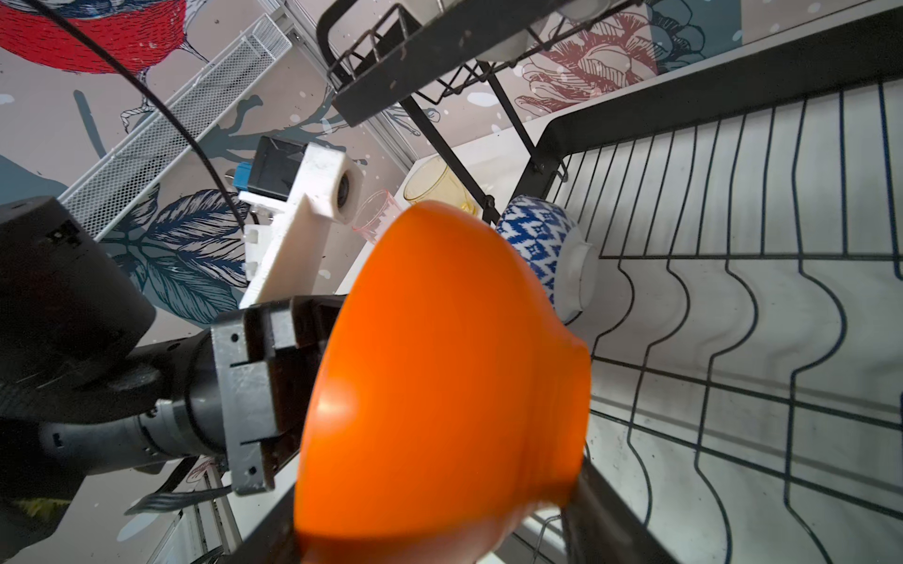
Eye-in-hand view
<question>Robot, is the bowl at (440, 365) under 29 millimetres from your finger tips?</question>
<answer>No</answer>
